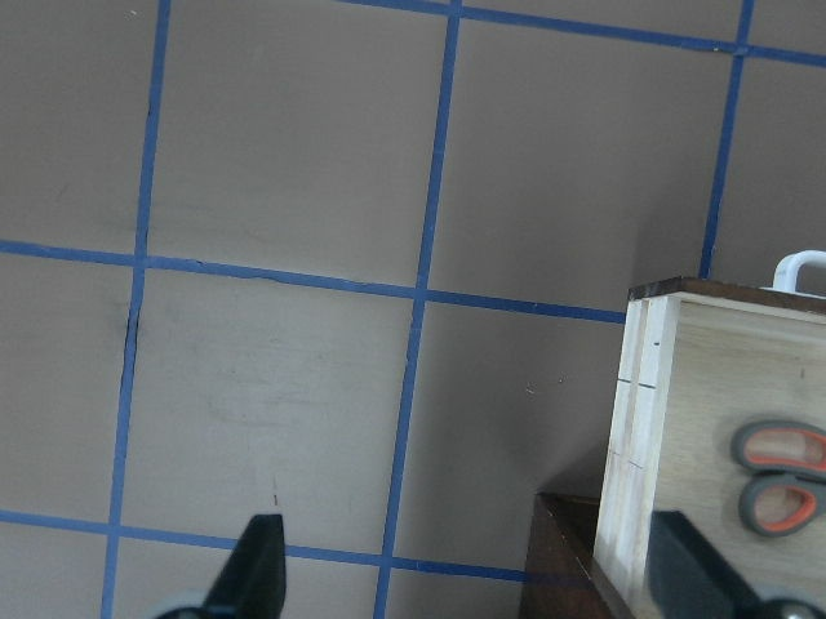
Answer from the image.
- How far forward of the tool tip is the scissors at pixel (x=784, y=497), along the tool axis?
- I'd say 23.5 centimeters.
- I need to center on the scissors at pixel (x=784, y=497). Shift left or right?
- Right for the scissors at pixel (x=784, y=497).
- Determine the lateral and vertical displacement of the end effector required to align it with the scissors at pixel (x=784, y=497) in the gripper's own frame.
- You'd move 23.7 centimeters to the right and 9.4 centimeters down.
